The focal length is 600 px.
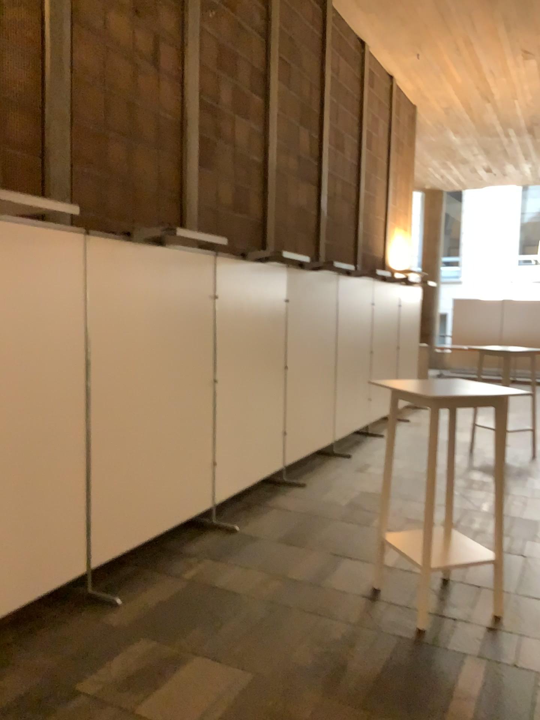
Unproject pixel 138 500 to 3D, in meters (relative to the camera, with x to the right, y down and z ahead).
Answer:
(-0.78, 0.89, 3.61)

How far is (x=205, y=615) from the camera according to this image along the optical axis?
3.05 meters

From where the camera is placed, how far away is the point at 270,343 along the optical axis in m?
4.93

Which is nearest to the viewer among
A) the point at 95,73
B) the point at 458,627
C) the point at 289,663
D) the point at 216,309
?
the point at 289,663

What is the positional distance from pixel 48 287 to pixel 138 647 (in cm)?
174

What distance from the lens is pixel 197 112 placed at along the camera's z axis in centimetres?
434

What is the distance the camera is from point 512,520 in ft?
15.1

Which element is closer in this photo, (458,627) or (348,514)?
(458,627)

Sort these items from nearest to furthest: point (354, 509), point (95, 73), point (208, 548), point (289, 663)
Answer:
point (289, 663), point (95, 73), point (208, 548), point (354, 509)

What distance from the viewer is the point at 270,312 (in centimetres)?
491

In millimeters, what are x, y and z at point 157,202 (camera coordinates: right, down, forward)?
(-744, -999, 4039)

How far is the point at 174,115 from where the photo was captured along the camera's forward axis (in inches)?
163

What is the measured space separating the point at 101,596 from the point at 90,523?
39 centimetres

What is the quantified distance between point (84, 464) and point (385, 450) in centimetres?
158

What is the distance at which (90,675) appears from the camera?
256 centimetres

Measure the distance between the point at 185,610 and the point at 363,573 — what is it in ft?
3.51

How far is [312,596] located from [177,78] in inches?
135

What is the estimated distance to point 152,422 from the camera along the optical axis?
12.1 ft

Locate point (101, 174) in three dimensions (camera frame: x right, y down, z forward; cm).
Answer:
(-98, -104, 354)

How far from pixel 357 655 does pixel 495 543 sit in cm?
99

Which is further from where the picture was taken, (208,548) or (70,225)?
(208,548)

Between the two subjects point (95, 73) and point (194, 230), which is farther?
point (194, 230)

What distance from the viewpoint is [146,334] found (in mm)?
3594
